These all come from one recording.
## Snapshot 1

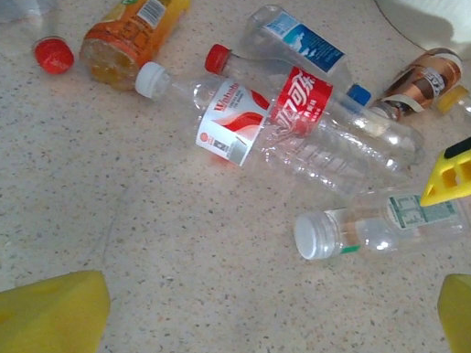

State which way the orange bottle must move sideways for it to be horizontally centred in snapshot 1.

right

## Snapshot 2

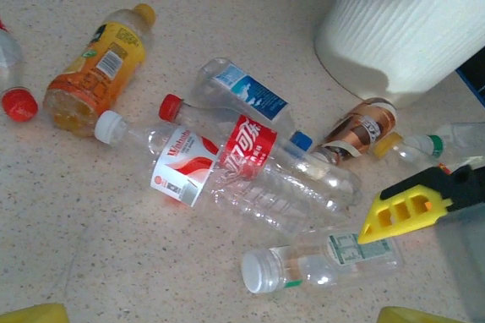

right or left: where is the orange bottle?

left

